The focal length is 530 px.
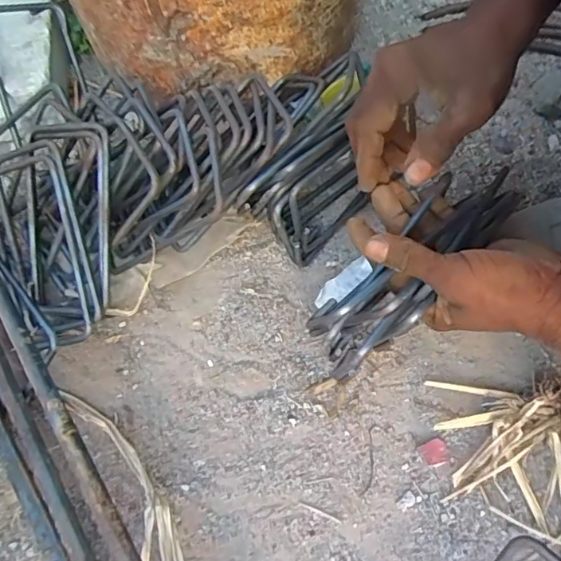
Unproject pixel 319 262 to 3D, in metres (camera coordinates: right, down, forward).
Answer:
(0.032, -0.015, 0.429)

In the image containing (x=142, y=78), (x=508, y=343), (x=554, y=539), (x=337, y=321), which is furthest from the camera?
(x=142, y=78)

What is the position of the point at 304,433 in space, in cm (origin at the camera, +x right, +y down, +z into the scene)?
(1.8, 10.7, 38.0)

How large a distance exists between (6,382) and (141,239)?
0.452ft

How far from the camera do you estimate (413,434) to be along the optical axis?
1.212 feet

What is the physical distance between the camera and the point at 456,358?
380 millimetres

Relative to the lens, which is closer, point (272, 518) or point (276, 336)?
point (272, 518)

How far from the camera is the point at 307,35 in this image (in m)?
0.453

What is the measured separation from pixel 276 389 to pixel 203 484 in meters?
0.079

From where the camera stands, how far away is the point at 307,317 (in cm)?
41.6

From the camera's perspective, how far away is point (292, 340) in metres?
0.412

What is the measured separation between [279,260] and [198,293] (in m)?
0.071

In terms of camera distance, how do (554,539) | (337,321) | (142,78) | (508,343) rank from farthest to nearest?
(142,78) → (337,321) → (508,343) → (554,539)

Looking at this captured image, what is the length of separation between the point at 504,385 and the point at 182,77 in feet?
1.184

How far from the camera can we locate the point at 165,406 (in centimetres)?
39.9

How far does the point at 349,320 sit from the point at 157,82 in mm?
275

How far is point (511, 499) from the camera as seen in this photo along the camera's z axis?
343mm

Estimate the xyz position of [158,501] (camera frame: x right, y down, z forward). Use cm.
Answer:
(-7.2, 13.2, 33.7)

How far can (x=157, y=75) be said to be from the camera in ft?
1.529

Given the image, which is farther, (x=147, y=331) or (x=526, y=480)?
(x=147, y=331)

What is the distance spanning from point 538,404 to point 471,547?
0.327 feet

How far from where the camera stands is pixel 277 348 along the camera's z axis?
0.411 meters
